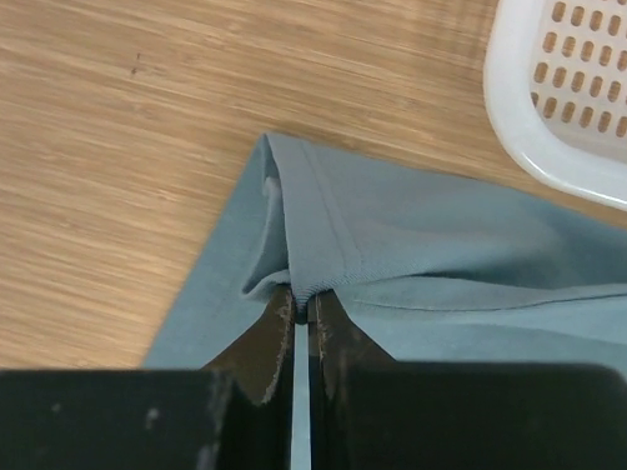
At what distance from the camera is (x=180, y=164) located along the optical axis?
263 mm

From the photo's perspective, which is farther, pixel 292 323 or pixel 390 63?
pixel 390 63

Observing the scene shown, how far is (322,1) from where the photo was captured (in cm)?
25.4

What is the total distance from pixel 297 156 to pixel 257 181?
26 mm

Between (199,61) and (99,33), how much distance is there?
57mm

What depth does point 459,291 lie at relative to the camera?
226 mm

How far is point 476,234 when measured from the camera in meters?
0.230

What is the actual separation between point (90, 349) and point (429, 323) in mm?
183

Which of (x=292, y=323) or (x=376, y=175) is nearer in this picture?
(x=292, y=323)

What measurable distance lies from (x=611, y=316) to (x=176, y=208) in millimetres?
230

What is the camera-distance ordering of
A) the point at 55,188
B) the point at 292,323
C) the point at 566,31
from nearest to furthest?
the point at 292,323
the point at 566,31
the point at 55,188

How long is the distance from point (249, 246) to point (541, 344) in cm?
15.7

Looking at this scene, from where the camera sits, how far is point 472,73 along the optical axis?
0.252 m

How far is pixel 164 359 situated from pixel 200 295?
41 millimetres

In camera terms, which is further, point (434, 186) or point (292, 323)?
point (434, 186)

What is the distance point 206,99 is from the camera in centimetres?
26.0

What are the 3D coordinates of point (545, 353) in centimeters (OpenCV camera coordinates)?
(11.6, 5.9, 24.4)

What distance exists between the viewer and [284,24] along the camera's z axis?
25.6cm

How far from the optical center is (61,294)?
0.884 ft

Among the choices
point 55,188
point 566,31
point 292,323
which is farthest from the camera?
point 55,188

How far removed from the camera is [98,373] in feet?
0.114

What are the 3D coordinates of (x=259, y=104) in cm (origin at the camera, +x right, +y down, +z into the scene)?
(-2.9, -6.9, 25.9)

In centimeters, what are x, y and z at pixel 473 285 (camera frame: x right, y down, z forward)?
(7.5, 2.4, 22.8)
